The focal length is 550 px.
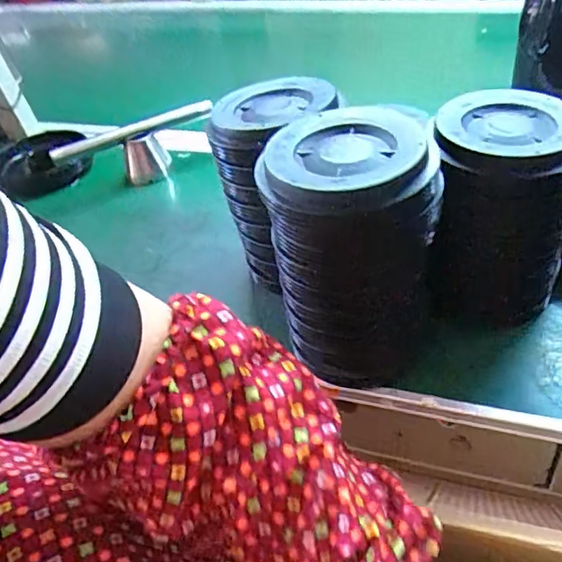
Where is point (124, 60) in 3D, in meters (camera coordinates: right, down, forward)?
(-0.364, -0.521, 1.405)

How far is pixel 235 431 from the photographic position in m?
0.30

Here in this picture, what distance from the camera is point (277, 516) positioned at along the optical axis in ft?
0.97

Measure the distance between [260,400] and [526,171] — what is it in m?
0.24

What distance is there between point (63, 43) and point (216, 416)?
4.611 feet

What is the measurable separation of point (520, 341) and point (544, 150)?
165 mm

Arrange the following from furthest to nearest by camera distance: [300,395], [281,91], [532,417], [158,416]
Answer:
[281,91] → [532,417] → [300,395] → [158,416]

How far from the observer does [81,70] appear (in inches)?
57.19

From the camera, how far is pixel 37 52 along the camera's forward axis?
1.47 meters

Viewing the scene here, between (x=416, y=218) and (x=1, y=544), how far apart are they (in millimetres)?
305

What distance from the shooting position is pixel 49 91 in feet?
4.89

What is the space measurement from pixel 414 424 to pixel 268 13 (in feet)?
3.14

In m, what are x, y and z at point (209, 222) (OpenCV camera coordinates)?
(-0.084, -0.070, 0.698)

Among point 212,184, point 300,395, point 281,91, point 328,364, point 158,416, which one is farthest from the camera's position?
point 212,184

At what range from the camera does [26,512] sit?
329 mm

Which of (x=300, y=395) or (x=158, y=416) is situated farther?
(x=300, y=395)

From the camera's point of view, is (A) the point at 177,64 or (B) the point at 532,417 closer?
(B) the point at 532,417

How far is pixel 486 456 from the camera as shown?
48.3 cm

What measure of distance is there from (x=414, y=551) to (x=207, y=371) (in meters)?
0.15

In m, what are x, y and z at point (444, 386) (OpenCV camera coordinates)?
(0.132, 0.085, 0.428)

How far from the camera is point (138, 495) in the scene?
298mm

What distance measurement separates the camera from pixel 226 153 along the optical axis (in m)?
0.47

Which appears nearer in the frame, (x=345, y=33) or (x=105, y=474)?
(x=105, y=474)
